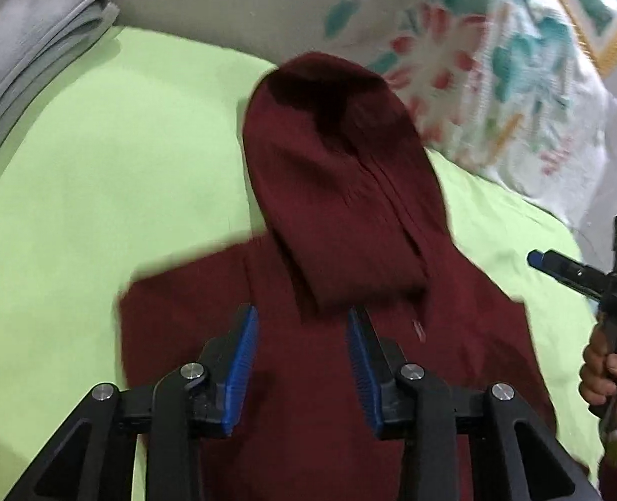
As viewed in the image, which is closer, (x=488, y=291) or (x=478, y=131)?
(x=488, y=291)

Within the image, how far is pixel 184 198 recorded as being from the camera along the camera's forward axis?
202mm

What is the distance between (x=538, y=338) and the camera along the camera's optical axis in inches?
14.66

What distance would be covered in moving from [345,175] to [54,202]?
0.239 meters

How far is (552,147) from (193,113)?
710mm

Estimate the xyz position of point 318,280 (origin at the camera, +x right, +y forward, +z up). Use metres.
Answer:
(0.006, 0.210, -0.020)

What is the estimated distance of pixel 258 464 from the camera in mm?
145

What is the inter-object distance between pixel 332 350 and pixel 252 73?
27.8 centimetres

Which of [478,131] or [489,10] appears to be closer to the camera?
[489,10]

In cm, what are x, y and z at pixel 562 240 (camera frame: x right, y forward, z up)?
(69.2, 63.1, 1.4)

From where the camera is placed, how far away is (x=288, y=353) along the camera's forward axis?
0.190m

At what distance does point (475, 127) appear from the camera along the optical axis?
1.394 ft

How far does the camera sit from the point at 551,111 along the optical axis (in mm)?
433

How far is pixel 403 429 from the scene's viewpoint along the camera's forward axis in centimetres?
6.7

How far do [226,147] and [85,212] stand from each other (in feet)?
0.407

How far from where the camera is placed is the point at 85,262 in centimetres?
15.0

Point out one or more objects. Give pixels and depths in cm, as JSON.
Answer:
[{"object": "maroon garment", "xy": [334, 196], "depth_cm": 25.9}]

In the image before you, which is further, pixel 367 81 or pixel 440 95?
pixel 440 95
